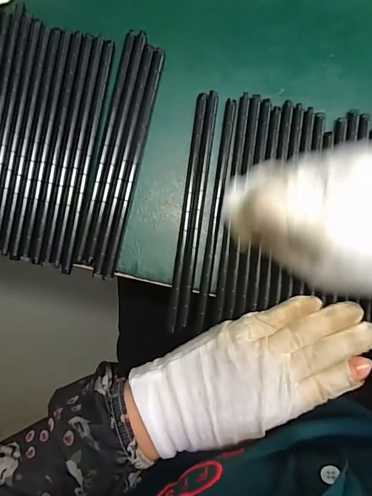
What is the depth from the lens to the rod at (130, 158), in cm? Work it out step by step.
Edge pixels: (152, 46), (99, 274)
Real size across the line of sight ~ 17.3 cm
Size in the image = sqrt((152 - 99)**2 + (274 - 46)**2) = 234 px
Focal length ~ 370 px
Depth = focal length * real size / size in the image = 370 * 17.3 / 234 = 27.4 cm
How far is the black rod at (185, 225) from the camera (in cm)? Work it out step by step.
Edge pixels: (205, 92), (172, 332)
Real size across the line of sight ~ 17.6 cm
Size in the image = sqrt((205 - 172)**2 + (332 - 92)**2) = 242 px
Depth = focal length * real size / size in the image = 370 * 17.6 / 242 = 26.9 cm
